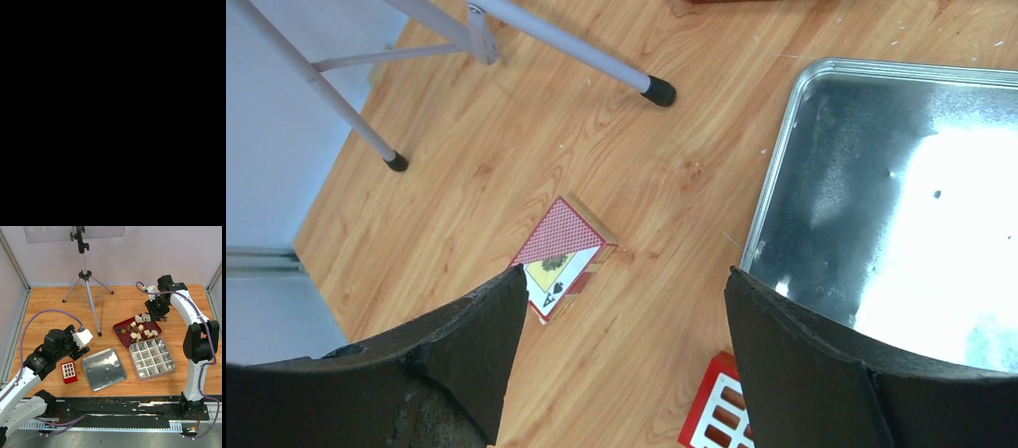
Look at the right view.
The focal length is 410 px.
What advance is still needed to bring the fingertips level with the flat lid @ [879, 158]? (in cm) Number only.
12.1

